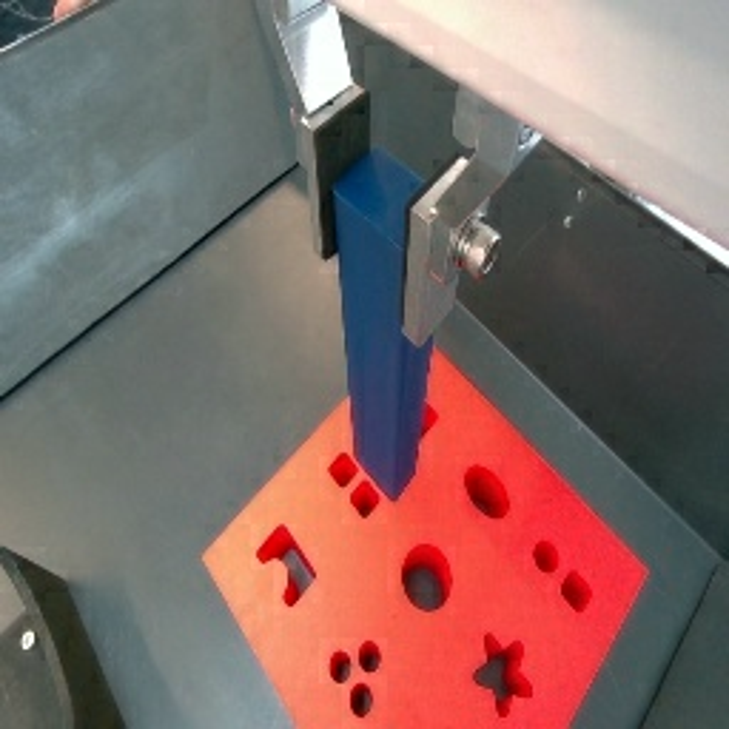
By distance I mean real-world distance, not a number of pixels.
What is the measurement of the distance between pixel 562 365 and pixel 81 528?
17.53 inches

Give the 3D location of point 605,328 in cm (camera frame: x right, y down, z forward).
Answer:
(20.6, -2.2, 36.6)

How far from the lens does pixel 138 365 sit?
0.453 m

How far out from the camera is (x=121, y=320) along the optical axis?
477 millimetres

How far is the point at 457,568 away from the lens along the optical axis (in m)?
0.316

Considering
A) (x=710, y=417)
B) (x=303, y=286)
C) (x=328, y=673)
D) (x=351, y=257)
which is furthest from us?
(x=303, y=286)

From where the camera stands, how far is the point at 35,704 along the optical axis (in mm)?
329

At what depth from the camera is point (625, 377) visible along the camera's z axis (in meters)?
0.368

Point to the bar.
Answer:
[380,371]

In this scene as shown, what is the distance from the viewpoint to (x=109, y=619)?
0.355 m

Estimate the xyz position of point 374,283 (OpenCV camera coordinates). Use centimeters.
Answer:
(0.6, -2.0, 14.4)

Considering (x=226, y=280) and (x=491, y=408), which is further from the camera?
(x=226, y=280)

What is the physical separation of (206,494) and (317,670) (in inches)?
6.42

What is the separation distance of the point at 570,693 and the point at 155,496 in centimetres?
34.4

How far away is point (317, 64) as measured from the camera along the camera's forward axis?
0.120m

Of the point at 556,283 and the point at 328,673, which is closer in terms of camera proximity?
the point at 328,673

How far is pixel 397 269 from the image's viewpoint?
131 millimetres

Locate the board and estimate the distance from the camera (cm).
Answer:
[542, 542], 32.3 cm

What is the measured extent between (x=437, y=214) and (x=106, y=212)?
0.474 metres
